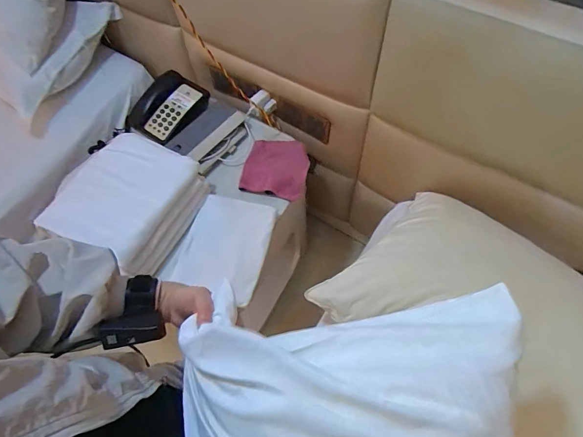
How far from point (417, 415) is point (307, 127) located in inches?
35.21

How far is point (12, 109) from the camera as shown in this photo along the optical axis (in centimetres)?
120.6

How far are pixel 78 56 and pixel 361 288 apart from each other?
1.063 metres

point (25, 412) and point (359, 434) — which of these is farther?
point (359, 434)

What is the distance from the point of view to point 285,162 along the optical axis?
3.289 feet

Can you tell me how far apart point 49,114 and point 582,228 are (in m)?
1.468

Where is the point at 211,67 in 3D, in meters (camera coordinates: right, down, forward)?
(-0.230, -0.439, 1.084)

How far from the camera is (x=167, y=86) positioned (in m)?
1.065

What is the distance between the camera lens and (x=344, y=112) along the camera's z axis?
1008 mm

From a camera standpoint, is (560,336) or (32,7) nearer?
(560,336)

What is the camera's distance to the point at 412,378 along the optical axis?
374 millimetres

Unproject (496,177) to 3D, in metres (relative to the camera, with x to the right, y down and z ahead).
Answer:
(0.496, -0.099, 0.907)

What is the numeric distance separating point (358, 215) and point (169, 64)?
0.821 metres

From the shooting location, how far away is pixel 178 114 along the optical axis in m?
1.045

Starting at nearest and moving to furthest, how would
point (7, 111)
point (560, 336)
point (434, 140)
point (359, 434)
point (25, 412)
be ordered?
1. point (25, 412)
2. point (359, 434)
3. point (560, 336)
4. point (434, 140)
5. point (7, 111)

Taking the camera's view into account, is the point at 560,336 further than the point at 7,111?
No

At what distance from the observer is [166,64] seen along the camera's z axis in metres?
1.266

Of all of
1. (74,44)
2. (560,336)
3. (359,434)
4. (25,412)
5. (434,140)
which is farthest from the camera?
(74,44)

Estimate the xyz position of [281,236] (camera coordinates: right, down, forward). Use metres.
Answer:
(-0.033, 0.060, 1.274)

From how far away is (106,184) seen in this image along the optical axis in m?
0.871

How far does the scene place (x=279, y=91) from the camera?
41.16 inches

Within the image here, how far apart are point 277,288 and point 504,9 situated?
3.300ft

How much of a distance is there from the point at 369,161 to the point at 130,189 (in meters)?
0.665
